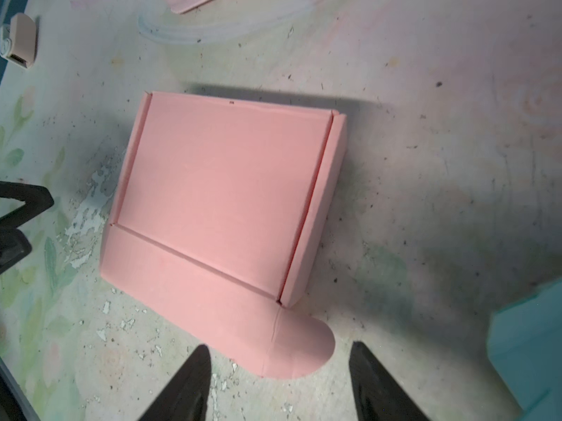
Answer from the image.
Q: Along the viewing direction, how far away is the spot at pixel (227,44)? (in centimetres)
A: 22.1cm.
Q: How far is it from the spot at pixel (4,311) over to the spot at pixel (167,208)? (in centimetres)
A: 33.6cm.
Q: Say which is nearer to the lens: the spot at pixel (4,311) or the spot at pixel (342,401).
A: The spot at pixel (342,401).
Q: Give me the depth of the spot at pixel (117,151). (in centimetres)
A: 25.8cm.
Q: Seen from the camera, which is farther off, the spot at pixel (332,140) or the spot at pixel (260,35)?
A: The spot at pixel (260,35).
